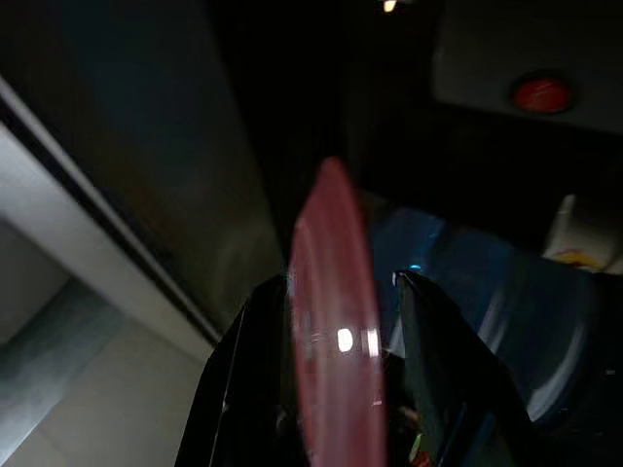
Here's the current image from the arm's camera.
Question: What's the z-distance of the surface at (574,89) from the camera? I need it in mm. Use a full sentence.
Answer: The z-distance from the camera to the surface at (574,89) is 286 mm.

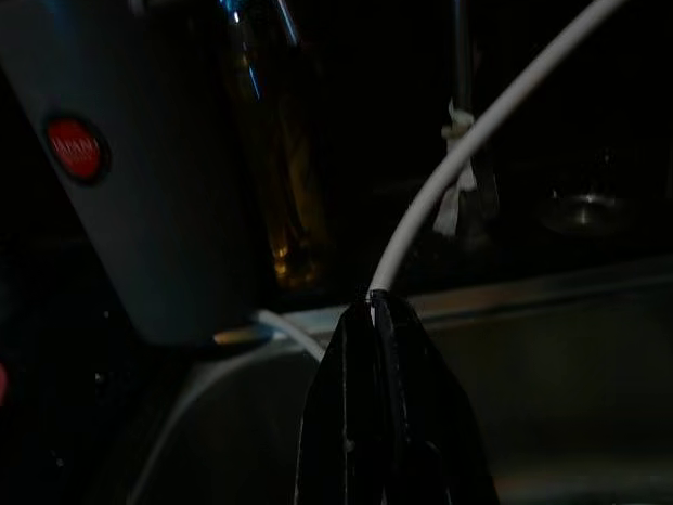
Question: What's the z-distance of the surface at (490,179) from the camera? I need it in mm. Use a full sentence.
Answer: The z-distance from the camera to the surface at (490,179) is 338 mm.

